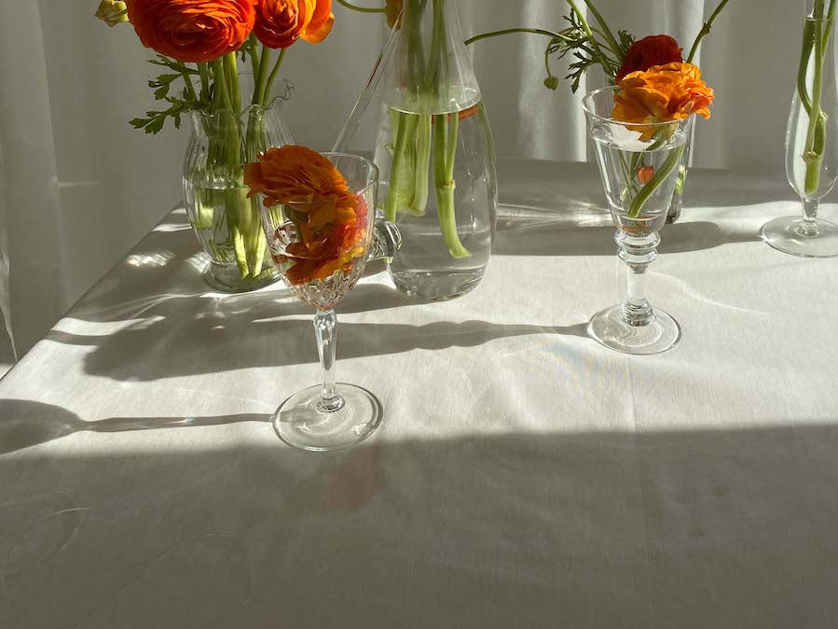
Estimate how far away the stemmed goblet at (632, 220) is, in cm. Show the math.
Opposite edges: (610, 88), (610, 348)
Real size ≈ 23.7 cm
Apparent size = 348 − 88 = 260 px
Focal length ≈ 1050 px
Distance = focal length × real size ÷ apparent size = 1050 × 23.7 ÷ 260 = 95.7 cm
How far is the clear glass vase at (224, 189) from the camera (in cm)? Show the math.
Opposite edges: (250, 106), (232, 292)
Real size ≈ 18.9 cm
Apparent size = √((250 − 232)² + (292 − 106)²) = 187 px
Distance = focal length × real size ÷ apparent size = 1050 × 18.9 ÷ 187 = 106.1 cm
